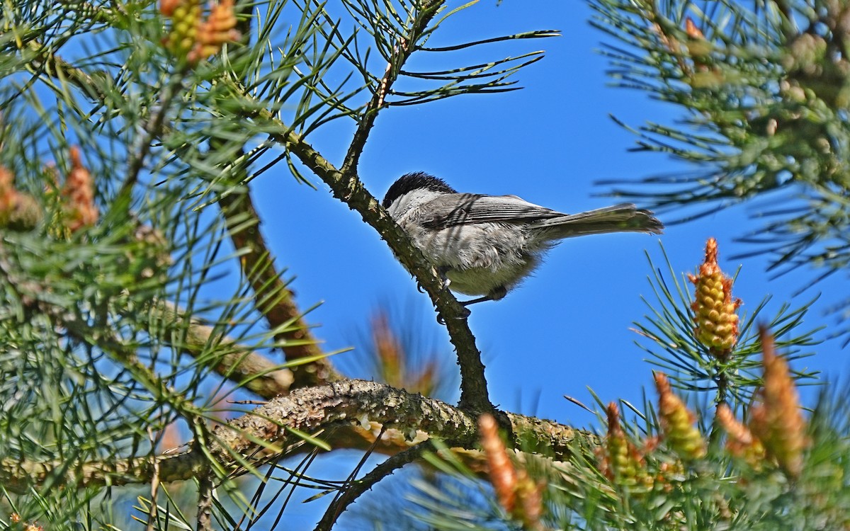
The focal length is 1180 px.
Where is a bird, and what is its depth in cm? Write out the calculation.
Position in the image: (493, 233)
Endpoints: (401, 228), (659, 233)
Apparent size = √((659 − 401)² + (233 − 228)²) = 258 px
Actual size ≈ 10.3 cm
Distance from the camera = focal length × actual size ÷ apparent size = 1180 × 10.3 ÷ 258 = 47.1 cm
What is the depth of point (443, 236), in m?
0.474
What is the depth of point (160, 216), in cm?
23.9
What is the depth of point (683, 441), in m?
0.234
